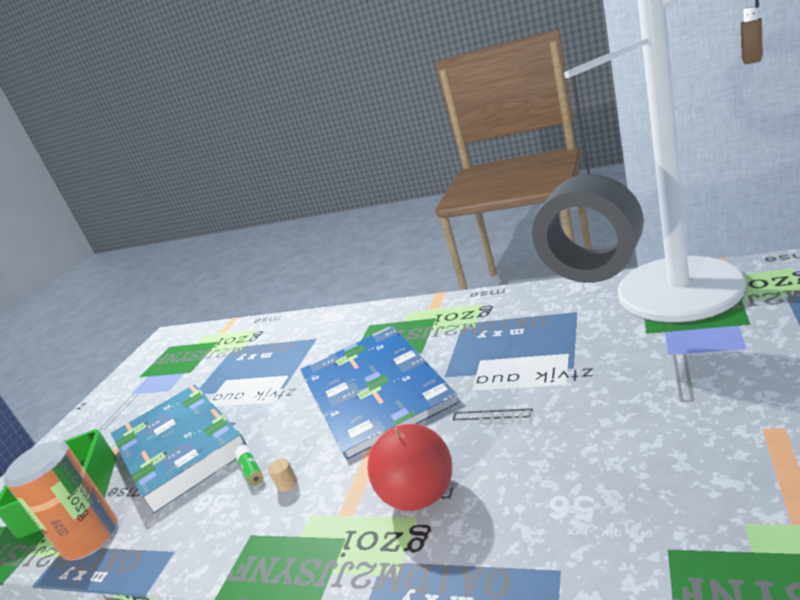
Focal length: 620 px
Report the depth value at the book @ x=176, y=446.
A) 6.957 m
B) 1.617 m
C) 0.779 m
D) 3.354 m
C
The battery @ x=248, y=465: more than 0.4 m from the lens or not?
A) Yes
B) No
A
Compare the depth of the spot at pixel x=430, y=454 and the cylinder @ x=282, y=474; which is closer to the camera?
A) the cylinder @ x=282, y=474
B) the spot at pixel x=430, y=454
B
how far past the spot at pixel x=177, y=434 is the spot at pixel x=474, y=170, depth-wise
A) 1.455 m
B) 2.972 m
A
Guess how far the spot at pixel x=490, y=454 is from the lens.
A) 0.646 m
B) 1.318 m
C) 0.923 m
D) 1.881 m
A
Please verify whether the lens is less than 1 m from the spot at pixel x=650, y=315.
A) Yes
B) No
A
